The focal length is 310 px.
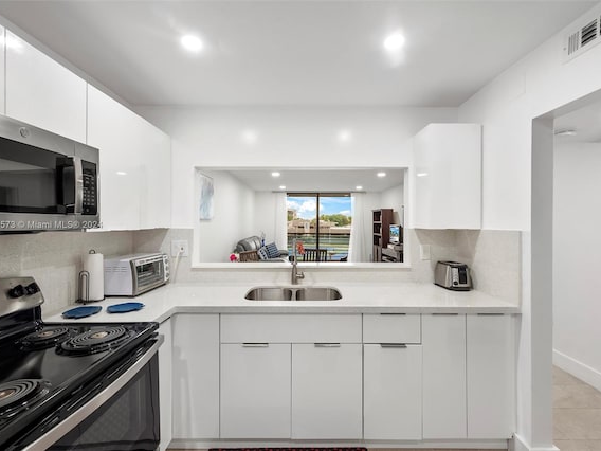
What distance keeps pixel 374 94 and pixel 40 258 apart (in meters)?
2.26

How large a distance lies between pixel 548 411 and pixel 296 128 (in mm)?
2431

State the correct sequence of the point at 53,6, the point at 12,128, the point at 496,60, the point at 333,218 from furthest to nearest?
the point at 333,218
the point at 496,60
the point at 53,6
the point at 12,128

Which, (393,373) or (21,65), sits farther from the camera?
(393,373)

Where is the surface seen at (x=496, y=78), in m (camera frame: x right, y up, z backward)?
(1.27, 0.95, -2.00)

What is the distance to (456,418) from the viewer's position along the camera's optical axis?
1837mm

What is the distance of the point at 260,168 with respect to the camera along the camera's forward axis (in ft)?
8.31

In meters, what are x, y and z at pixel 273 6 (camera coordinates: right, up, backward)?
(-0.12, 0.95, -1.36)

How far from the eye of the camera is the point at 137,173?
199 cm

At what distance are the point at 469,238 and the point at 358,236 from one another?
635cm

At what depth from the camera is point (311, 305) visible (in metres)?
1.86

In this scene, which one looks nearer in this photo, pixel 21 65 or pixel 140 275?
pixel 21 65

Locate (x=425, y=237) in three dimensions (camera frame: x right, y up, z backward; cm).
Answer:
(102, -10, -252)

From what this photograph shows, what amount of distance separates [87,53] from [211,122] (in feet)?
2.91

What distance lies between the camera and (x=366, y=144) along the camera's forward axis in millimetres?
2481

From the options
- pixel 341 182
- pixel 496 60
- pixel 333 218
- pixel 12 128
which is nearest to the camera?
pixel 12 128

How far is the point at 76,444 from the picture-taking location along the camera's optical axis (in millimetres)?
943

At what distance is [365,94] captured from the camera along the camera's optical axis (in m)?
2.23

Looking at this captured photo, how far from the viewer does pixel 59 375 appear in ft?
3.36

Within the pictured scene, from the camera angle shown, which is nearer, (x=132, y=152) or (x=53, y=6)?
(x=53, y=6)

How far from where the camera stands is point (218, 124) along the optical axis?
2490 mm

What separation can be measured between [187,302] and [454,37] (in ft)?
6.84

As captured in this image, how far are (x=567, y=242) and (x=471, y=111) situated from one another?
1.72 m
